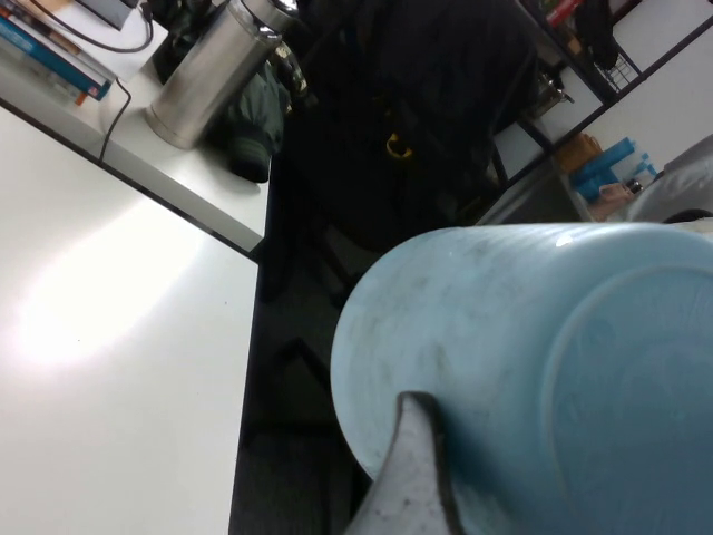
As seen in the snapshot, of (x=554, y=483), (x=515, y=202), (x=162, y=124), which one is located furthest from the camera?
(x=515, y=202)

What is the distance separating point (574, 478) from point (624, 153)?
2.659m

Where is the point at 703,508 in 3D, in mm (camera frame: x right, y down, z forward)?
(57, 37, 110)

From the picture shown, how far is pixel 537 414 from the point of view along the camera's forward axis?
0.106m

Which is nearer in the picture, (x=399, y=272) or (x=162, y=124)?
(x=399, y=272)

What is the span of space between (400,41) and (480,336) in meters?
1.504

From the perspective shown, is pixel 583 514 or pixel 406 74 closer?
pixel 583 514

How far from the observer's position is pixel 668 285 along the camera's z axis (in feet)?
0.376

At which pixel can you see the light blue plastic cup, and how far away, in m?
[525,379], 0.107 m

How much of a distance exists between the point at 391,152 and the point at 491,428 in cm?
164.6

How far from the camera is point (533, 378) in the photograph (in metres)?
0.107

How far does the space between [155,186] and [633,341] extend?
2.491 feet

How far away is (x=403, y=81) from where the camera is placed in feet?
5.108

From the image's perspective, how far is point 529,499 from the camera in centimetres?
10.5

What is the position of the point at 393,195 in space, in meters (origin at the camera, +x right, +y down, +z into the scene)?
(0.107, -0.227, 1.757)

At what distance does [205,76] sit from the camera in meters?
0.787

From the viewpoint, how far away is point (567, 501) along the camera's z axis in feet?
0.344

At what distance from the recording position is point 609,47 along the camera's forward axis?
249.2cm
